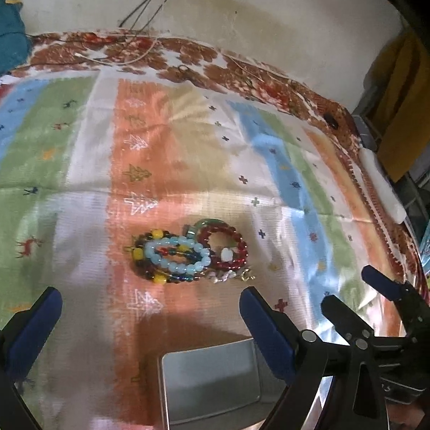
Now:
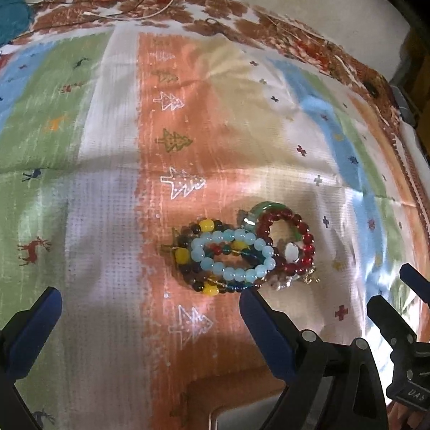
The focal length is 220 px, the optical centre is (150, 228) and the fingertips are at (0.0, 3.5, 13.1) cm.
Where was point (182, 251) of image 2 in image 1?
[138, 250]
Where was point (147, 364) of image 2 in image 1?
[111, 331]
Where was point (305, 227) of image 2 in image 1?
[238, 236]
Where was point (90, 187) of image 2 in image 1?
[73, 203]
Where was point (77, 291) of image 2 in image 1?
[60, 275]
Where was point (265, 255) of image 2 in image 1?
[202, 255]
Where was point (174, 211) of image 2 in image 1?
[133, 224]
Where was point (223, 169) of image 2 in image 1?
[171, 194]
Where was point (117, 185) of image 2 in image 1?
[93, 203]
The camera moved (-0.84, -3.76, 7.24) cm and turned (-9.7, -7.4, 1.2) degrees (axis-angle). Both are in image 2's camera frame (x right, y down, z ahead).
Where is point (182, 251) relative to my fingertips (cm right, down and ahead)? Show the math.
Match in image 1: (138, 250)
Lens distortion: small
With the camera's turn undone = (138, 250) rotated by (9.7, 7.4, -1.2) degrees = (167, 213)
Parallax in y = 213 - 251 = -38 px
Pixels from centre = 213 - 228 = -15 px
Depth = (focal length * move down - pixels from centre * move ahead) / parallax = (220 * (-3.76) - (-15) * 7.24) / (-38) = (-827.2 - (-108.6)) / (-38) = -718.6 / (-38) = 18.9 cm
Right of the camera = (x - centre x) * depth / focal length = (182 - 150) * 18.9 / 220 = 2.7 cm
Down from the camera = (y - centre y) * depth / focal length = (251 - 228) * 18.9 / 220 = 2.0 cm
Offset = (right, down, depth) - fingertips = (2.7, 2.0, 18.9) - (0.0, 3.5, 13.1) = (2.7, -1.5, 5.8) cm
Is that point where the fingertips would close? no
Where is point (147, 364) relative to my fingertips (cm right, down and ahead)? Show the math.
Match in image 1: (111, 331)
Lens distortion: too large to triangulate
Depth ≈ 15.3 cm
Right of the camera ≈ -0.2 cm
Down from the camera ≈ 10.9 cm
Offset = (right, down, depth) - fingertips = (-0.2, 10.9, 15.3) - (0.0, 3.5, 13.1) = (-0.2, 7.4, 2.2) cm
Is that point where the fingertips would close? no
